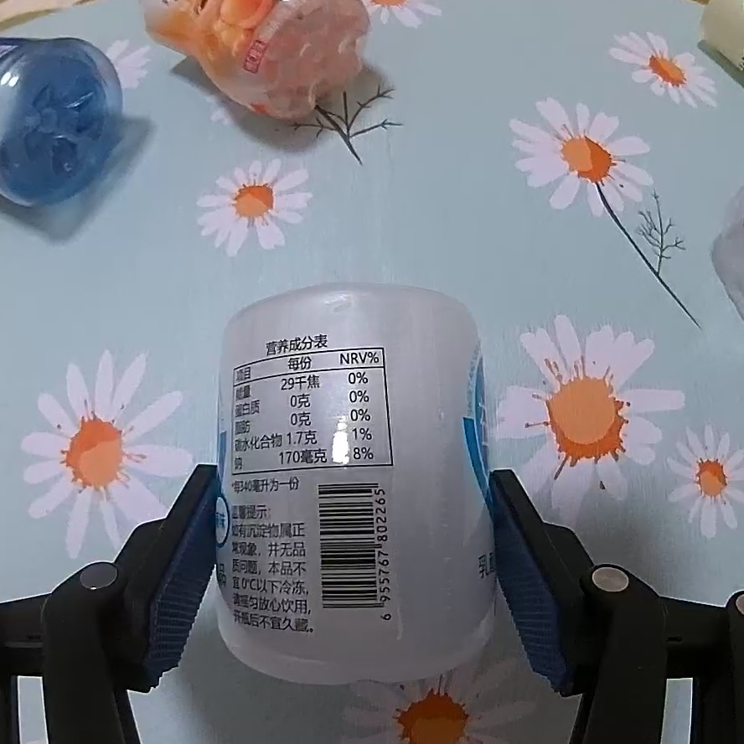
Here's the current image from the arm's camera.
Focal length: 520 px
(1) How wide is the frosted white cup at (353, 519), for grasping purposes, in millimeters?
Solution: 52 millimeters, roughly.
